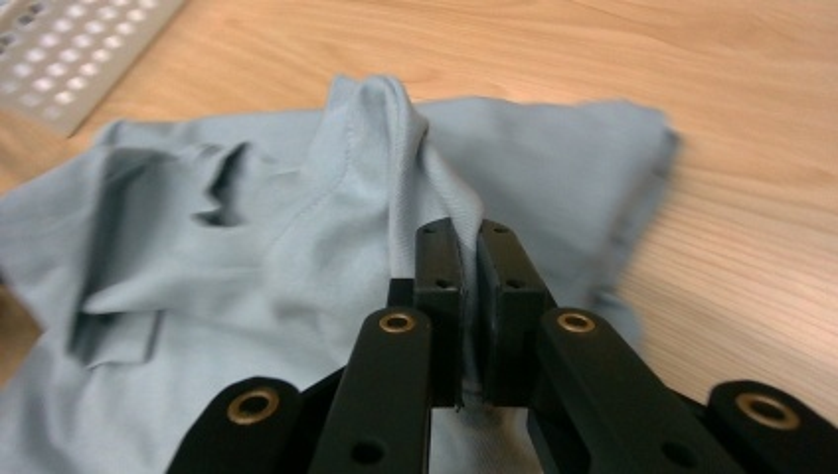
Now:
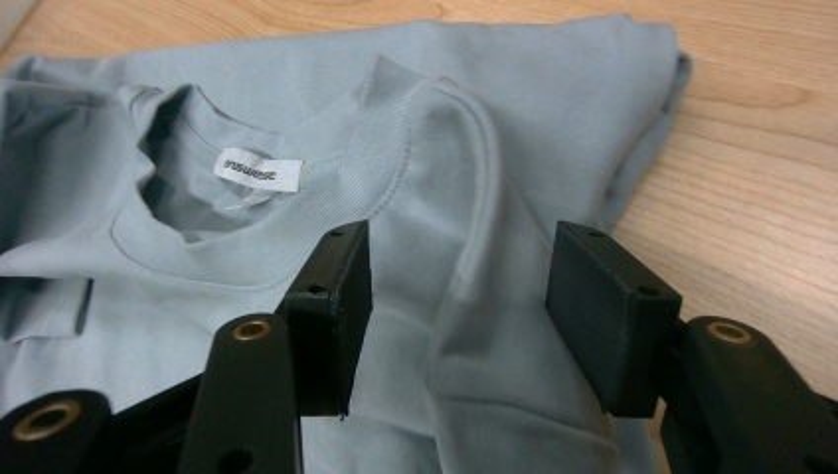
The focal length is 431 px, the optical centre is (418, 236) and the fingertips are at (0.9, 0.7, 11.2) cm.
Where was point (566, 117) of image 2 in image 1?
[578, 175]
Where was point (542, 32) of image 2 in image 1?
[563, 110]
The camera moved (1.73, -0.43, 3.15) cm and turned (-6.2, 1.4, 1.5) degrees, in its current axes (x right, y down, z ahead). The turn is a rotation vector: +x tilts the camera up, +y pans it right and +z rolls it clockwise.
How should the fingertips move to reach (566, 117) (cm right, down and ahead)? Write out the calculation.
Match in image 1: (578, 175)
Lens distortion: too large to triangulate
Depth by eye: about 13.0 cm
Right of the camera = (x - centre x) * depth / focal length = (566 - 418) * 13.0 / 431 = 4.5 cm
Down from the camera = (y - centre y) * depth / focal length = (117 - 236) * 13.0 / 431 = -3.6 cm
Offset = (right, down, depth) - fingertips = (4.5, -3.6, 13.0) - (0.9, 0.7, 11.2) = (3.6, -4.3, 1.8) cm
Between the fingers? no
